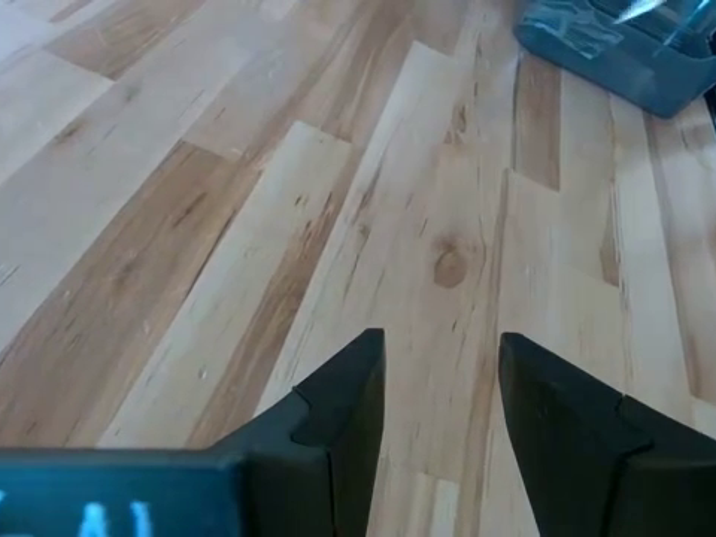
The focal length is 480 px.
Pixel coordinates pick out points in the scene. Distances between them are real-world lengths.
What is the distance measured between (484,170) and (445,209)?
0.175 ft

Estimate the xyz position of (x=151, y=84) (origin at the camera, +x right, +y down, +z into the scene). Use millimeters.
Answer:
(-110, -99, 272)

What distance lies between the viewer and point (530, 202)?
1.008 feet

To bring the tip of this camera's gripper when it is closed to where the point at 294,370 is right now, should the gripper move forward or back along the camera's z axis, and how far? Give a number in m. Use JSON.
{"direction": "forward", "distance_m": 0.097}

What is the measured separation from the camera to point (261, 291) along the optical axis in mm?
220

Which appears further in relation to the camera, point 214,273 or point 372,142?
point 372,142

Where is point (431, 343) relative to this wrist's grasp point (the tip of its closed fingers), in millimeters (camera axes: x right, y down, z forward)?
(14, 16, 121)

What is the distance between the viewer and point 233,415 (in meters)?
0.188

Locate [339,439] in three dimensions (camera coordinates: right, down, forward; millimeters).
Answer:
(-2, 21, 60)

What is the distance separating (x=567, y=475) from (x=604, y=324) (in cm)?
22.5

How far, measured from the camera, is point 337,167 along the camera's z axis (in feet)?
0.903

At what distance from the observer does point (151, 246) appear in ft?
0.716

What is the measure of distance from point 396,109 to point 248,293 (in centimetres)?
17.1

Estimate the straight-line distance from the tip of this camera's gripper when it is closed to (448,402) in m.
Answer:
0.116

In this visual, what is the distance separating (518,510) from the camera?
0.195m

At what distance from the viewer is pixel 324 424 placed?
0.210 ft

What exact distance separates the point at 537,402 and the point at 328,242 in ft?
0.570

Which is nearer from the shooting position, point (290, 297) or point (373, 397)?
point (373, 397)

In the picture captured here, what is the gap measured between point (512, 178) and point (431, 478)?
0.204m

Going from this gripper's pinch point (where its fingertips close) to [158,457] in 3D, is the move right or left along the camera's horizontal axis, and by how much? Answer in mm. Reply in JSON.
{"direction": "left", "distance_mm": 36}

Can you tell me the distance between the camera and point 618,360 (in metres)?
0.254

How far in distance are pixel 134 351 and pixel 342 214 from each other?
118 millimetres

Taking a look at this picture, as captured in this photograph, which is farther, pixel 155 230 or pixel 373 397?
pixel 155 230

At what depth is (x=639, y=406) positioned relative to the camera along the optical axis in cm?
6.7

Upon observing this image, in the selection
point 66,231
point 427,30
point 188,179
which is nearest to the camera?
point 66,231

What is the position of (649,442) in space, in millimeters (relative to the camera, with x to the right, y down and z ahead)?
(37, 22, 57)

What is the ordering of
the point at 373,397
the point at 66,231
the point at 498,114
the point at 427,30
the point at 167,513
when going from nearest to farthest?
the point at 167,513, the point at 373,397, the point at 66,231, the point at 498,114, the point at 427,30
